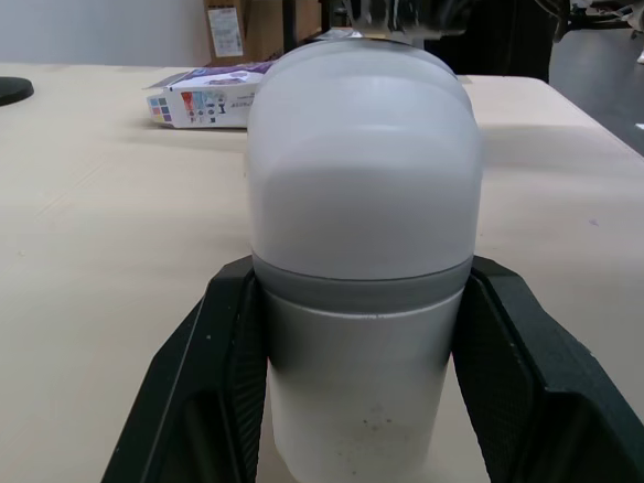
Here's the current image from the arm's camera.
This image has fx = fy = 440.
Is the camera more than 4 cm away from the soap case at column 363, row 164?
a: Yes
b: No
a
Check whether the distance from the camera to the spot at column 450, row 297 is below 20 cm.
a: No
b: Yes
b
What's the z-distance of the spot at column 480, row 267 from the camera?
a: 1.2 cm
b: 4.3 cm
c: 2.3 cm
d: 8.0 cm
d
Say whether the spot at column 362, row 356 is located less than 17 cm from the camera that shot this.
a: No
b: Yes
b
Estimate the distance from the camera to the spot at column 462, row 289.
a: 16.9 cm
b: 36.3 cm
c: 7.9 cm
d: 3.7 cm
c
What distance is the spot at column 536, row 353 from the camera at?
a: 6.2 cm
b: 12.1 cm
a
Taking depth into account, what's the distance between the spot at column 536, row 353 and the spot at column 362, row 356?
a: 11.0 cm
b: 2.8 cm
c: 5.5 cm
d: 1.4 cm
b
